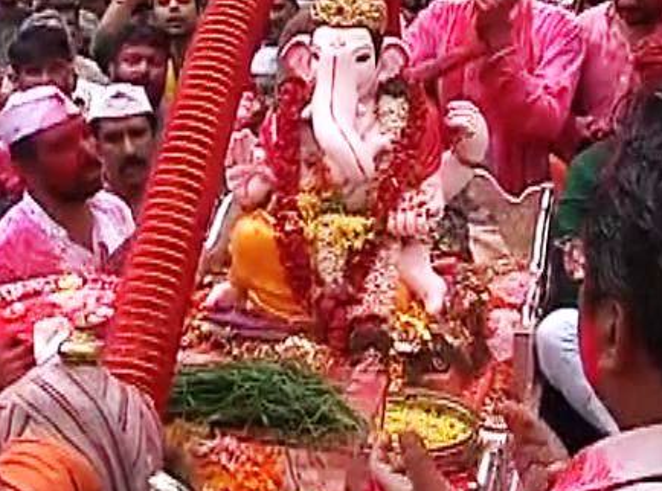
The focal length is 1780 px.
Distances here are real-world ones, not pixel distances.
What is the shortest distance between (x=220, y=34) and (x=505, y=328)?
144cm

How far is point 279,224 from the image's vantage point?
14.2 feet

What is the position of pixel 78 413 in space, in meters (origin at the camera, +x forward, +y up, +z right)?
(2.02, -0.19, -0.28)

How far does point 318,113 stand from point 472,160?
71cm

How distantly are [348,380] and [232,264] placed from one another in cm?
66

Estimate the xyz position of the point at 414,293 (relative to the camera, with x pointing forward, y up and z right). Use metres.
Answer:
(4.32, -0.12, 0.20)

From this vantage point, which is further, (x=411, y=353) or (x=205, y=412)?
(x=411, y=353)

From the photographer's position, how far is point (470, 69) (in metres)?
5.46

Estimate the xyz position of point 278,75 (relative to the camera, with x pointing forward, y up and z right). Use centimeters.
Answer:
(457, 44, -13)

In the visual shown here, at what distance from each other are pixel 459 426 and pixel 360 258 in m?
0.62

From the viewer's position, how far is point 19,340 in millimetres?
3310

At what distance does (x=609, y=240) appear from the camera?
1643 mm

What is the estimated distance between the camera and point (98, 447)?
2.01 metres

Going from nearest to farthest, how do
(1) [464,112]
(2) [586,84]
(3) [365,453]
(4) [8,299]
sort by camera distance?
(3) [365,453] < (4) [8,299] < (1) [464,112] < (2) [586,84]

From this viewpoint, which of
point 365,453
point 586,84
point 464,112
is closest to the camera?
point 365,453

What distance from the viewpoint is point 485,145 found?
4948 millimetres

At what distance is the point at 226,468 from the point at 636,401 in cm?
158

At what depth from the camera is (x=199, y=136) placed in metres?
3.08

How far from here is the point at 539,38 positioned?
5.64m

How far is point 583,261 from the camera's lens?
1739 millimetres

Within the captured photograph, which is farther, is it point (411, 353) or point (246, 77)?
point (411, 353)

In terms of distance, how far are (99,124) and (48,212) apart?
0.58 meters

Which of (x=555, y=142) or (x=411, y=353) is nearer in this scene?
(x=411, y=353)
